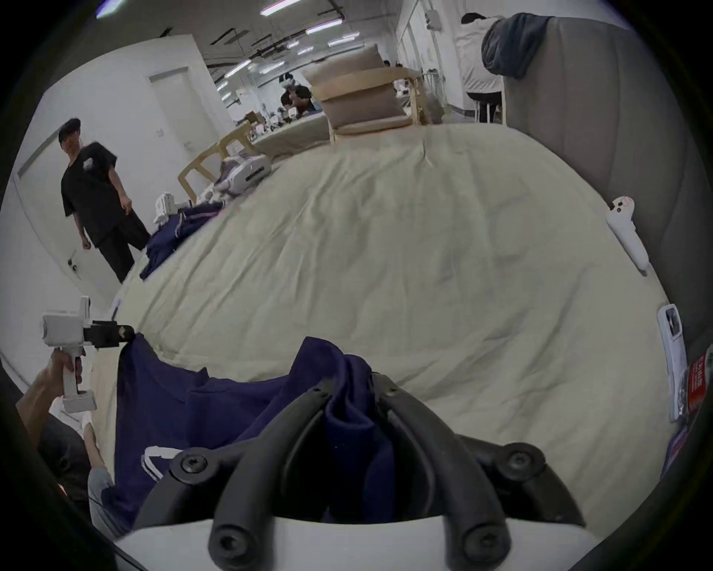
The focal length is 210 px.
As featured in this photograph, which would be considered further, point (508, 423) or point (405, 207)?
point (405, 207)

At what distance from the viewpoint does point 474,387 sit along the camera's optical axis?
13.2 cm

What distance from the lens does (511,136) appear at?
388 millimetres

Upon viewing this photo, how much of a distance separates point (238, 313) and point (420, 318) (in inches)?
8.66

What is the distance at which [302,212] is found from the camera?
347mm

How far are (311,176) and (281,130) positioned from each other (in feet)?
5.226

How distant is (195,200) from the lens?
112.2 cm

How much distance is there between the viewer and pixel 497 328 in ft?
0.496

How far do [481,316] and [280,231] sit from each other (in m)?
0.311

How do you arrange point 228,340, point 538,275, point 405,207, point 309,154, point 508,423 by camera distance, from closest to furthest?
point 508,423 < point 538,275 < point 228,340 < point 405,207 < point 309,154

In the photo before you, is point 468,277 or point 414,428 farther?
point 468,277

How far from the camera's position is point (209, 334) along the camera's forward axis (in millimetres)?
238

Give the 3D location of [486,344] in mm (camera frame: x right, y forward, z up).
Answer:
(106, 147, -47)

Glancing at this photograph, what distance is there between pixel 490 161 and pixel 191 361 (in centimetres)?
60.4

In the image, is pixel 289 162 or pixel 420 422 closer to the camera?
pixel 420 422

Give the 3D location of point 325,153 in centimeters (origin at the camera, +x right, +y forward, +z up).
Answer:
(-9.5, 57.0, 41.1)

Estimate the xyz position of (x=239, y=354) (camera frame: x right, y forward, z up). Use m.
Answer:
(-0.132, 0.208, -0.077)

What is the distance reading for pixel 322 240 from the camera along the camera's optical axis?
11.07 inches

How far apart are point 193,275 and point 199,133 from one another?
126.96 inches

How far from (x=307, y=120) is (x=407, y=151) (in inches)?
58.21

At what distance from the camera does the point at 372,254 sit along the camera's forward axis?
0.788 ft

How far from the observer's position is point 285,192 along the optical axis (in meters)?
0.444

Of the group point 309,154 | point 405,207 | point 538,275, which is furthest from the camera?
point 309,154
